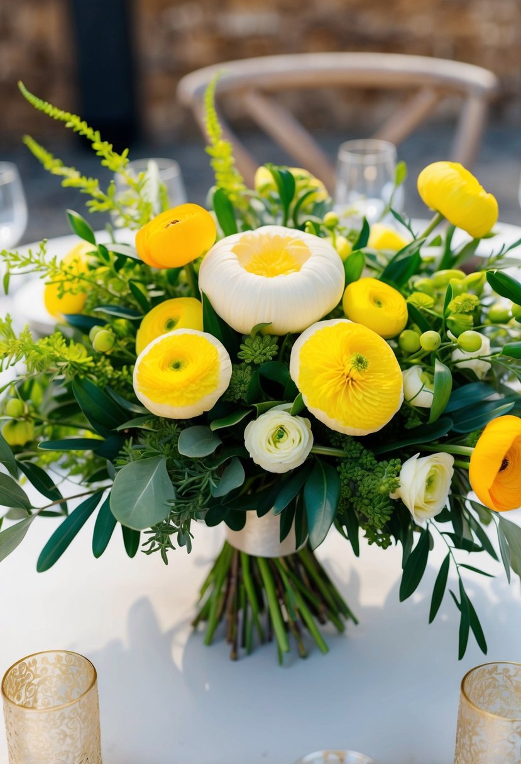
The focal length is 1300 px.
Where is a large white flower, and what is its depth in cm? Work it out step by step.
Location: (272, 279)
Endpoints: (198, 279), (344, 278)
Size in pixels = sqrt((344 - 198)**2 + (279 - 278)**2) = 146 px
Physical size ~ 10.0 cm
Depth = focal length * physical size / size in pixels = 1300 * 10.0 / 146 = 89.0 cm
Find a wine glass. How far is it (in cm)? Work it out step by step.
Location: (366, 179)
Endpoints: (367, 221), (369, 138)
Size in pixels = sqrt((369 - 367)**2 + (221 - 138)**2) = 83 px
Physical size ~ 10.1 cm
Depth = focal length * physical size / size in pixels = 1300 * 10.1 / 83 = 158.2 cm
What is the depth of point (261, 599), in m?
1.05
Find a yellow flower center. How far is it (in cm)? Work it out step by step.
Location: (350, 375)
Endpoints: (312, 335), (390, 417)
Size in pixels = sqrt((390 - 312)**2 + (417 - 335)**2) = 113 px
Physical size ~ 7.5 cm
Depth = focal length * physical size / size in pixels = 1300 * 7.5 / 113 = 86.3 cm
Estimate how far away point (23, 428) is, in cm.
100.4
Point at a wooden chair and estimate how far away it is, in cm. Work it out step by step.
Location: (342, 73)
Endpoints: (180, 98), (491, 96)
Size in pixels = sqrt((491 - 180)**2 + (98 - 96)**2) = 311 px
Physical size ~ 55.5 cm
Depth = focal length * physical size / size in pixels = 1300 * 55.5 / 311 = 232.0 cm
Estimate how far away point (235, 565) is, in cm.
104.2
